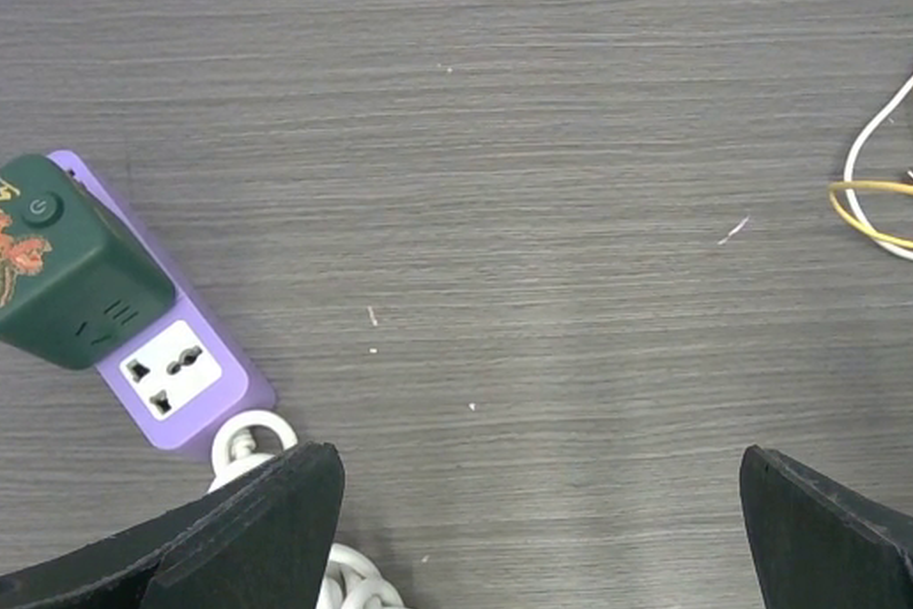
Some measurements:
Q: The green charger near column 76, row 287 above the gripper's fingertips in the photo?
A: yes
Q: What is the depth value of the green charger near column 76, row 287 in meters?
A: 0.254
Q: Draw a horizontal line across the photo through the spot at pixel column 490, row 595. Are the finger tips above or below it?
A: above
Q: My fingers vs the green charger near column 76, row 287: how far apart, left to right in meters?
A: left by 0.172
